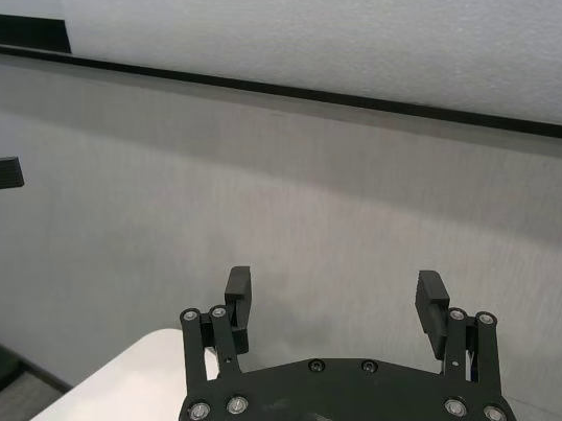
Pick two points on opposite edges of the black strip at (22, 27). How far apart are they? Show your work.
Physical span ≈ 5.0 cm
Endpoints: (20, 46), (24, 16)
Span in pixels = √((24 - 20)² + (46 - 16)²) = 30 px
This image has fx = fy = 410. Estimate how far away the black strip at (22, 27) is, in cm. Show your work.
Distance from the camera = focal length · physical span / span in pixels = 410 · 5.0 / 30 = 68.3 cm
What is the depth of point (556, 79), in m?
0.33
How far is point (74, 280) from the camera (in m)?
0.91
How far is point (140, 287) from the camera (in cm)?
79.7
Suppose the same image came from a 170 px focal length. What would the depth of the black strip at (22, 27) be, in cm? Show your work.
Distance from the camera = focal length · physical span / span in pixels = 170 · 5.0 / 30 = 28.3 cm
